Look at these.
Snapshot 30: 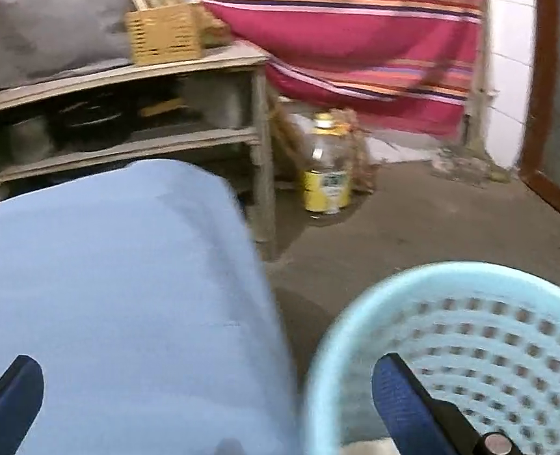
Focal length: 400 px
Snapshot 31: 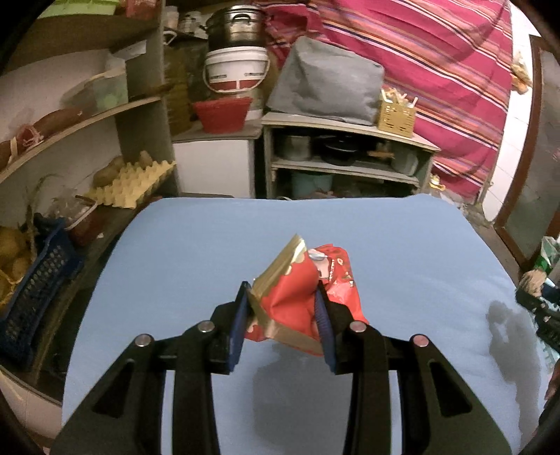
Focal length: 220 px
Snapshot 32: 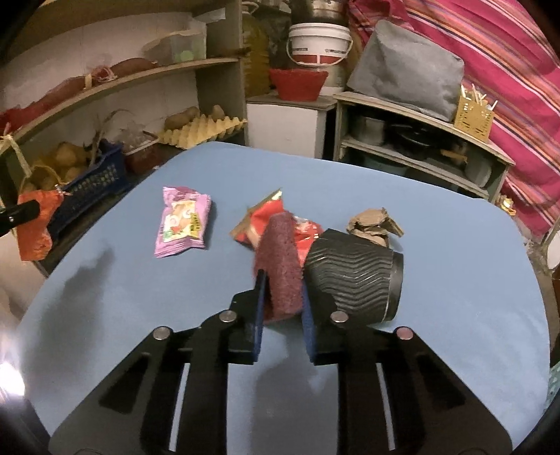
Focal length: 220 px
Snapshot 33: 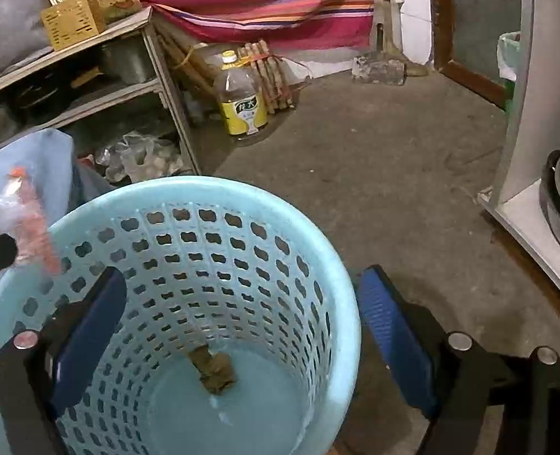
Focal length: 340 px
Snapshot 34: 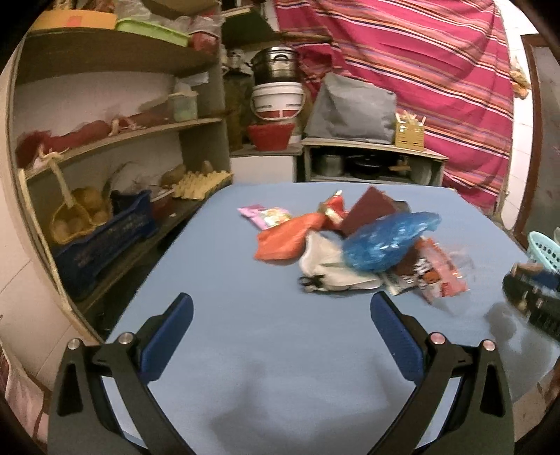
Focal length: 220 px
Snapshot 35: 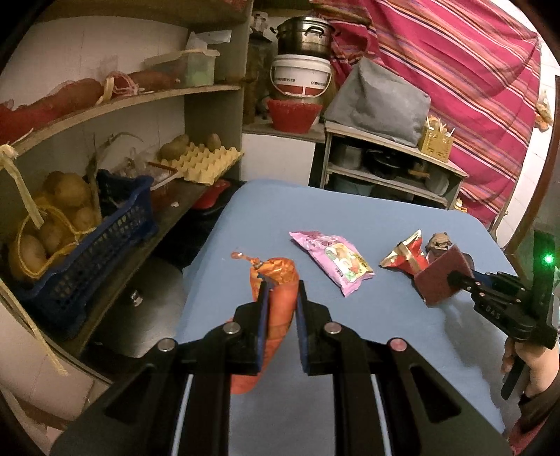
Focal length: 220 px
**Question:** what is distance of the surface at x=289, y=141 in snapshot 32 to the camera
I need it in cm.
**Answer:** 80.0 cm.

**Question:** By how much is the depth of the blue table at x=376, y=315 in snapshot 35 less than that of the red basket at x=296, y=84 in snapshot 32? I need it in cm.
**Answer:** 43.6 cm.

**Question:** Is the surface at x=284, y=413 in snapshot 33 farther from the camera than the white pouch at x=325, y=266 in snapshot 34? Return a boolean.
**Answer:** True

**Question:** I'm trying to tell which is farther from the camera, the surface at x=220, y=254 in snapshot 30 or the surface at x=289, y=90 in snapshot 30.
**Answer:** The surface at x=289, y=90 in snapshot 30.

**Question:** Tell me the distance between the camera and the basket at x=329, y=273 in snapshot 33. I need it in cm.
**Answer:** 18.5 cm.

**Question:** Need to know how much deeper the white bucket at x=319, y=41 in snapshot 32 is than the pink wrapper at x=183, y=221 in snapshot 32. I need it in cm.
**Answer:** 46.1 cm.

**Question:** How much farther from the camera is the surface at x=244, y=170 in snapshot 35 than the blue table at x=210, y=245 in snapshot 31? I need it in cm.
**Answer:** 60.3 cm.

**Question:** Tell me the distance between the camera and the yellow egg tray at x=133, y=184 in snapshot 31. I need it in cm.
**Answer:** 57.6 cm.

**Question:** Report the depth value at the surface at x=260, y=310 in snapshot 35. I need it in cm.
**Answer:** 8.9 cm.

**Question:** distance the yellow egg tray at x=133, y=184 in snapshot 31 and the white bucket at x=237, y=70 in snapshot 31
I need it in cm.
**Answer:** 63.4 cm.

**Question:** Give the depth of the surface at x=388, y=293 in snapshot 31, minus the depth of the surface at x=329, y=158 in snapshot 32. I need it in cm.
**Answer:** -64.6 cm.

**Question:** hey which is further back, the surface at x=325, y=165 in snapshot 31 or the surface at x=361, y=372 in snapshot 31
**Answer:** The surface at x=325, y=165 in snapshot 31.

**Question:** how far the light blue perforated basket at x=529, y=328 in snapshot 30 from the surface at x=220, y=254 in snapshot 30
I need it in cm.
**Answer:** 26.9 cm.

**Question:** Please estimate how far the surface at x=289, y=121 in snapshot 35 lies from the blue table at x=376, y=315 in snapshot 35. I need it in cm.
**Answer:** 77.5 cm.

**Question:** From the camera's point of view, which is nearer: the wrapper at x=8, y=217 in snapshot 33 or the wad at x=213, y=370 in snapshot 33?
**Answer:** The wrapper.

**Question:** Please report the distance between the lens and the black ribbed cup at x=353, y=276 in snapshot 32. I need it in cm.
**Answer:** 13.8 cm.

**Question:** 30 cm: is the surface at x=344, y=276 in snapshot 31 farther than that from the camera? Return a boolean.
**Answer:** False

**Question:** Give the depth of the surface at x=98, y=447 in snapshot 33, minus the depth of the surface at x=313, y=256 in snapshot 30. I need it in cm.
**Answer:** -92.3 cm.

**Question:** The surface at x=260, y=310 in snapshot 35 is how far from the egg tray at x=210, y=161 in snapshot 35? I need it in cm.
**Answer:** 70.2 cm.

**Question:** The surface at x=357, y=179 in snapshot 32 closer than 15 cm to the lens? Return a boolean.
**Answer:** False

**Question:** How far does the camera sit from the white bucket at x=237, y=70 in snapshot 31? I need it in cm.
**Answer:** 73.3 cm.

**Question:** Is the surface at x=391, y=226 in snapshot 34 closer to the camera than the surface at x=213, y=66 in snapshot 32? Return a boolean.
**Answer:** True

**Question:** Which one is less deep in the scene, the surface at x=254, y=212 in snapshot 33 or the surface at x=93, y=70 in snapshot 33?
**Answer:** The surface at x=254, y=212 in snapshot 33.

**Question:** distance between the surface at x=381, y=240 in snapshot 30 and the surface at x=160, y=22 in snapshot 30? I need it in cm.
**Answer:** 85.6 cm.

